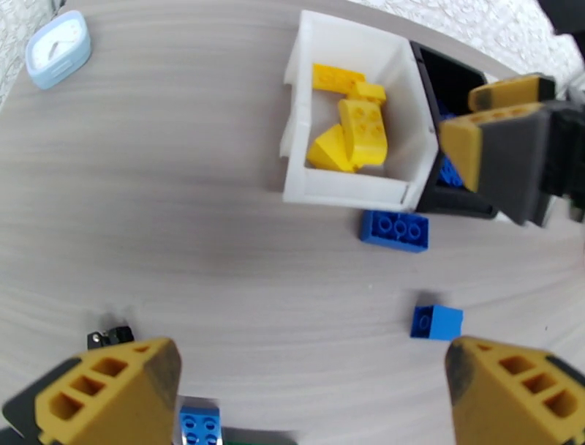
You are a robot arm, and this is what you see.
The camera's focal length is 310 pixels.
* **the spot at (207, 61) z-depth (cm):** 30.1
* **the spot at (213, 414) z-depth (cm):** 18.6
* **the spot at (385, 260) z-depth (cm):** 28.1
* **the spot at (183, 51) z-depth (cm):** 29.7
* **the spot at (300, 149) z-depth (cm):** 22.3
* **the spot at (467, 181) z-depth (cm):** 14.3
